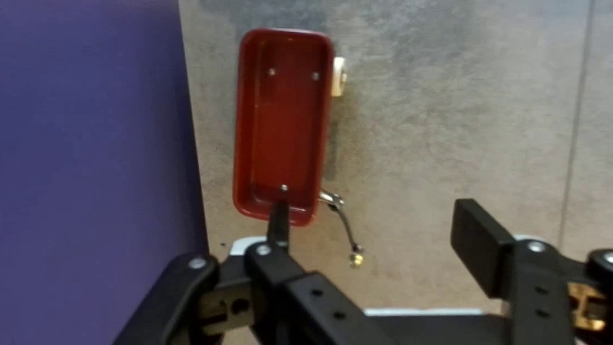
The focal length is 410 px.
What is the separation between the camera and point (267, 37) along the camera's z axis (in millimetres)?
218

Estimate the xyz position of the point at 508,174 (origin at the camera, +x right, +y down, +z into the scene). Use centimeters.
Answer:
(11.0, 0.1, 22.5)

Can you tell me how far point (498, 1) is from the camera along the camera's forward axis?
8.07 inches

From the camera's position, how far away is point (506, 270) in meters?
0.127

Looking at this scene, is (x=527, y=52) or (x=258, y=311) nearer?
(x=258, y=311)

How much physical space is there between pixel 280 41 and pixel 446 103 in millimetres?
97

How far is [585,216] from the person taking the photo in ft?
0.727

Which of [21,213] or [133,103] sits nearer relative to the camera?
[21,213]

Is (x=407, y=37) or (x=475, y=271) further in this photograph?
(x=407, y=37)

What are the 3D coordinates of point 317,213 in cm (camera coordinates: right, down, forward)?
(0.7, 2.6, 26.1)

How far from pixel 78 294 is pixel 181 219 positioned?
8.7cm

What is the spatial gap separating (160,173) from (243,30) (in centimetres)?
11.2

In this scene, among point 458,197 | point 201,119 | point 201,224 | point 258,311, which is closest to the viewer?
point 258,311

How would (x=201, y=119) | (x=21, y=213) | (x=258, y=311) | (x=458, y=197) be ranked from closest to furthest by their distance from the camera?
(x=258, y=311) < (x=21, y=213) < (x=458, y=197) < (x=201, y=119)

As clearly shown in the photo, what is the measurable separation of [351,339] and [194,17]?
0.225 metres

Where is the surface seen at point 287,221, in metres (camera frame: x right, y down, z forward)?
(-0.007, 0.017, 0.141)

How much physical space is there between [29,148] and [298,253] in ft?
0.540

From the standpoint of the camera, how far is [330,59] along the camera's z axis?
0.213 metres

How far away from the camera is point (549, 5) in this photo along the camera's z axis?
200 mm

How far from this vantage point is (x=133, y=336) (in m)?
0.086

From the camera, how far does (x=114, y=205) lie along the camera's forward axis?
245 mm

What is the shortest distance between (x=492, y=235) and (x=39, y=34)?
0.747 ft

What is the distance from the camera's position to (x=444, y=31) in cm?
21.4
